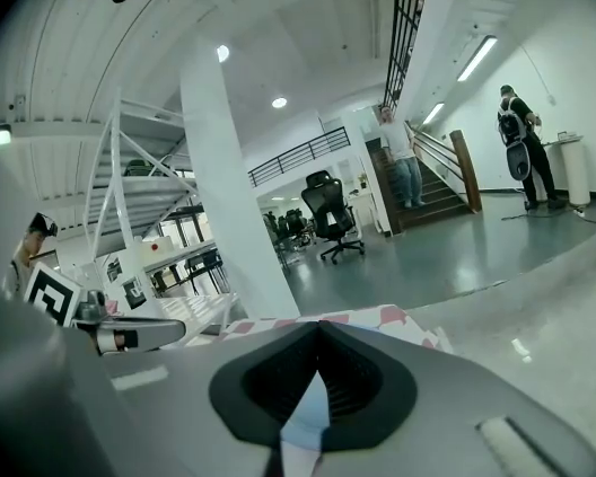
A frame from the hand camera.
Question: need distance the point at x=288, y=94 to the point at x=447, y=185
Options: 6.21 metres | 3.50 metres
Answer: 6.21 metres

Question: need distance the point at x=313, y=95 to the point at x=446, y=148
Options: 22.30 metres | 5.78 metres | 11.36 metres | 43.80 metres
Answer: 5.78 metres

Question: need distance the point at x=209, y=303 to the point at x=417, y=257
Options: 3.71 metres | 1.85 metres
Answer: 1.85 metres

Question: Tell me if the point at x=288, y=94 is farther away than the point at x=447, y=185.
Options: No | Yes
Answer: Yes

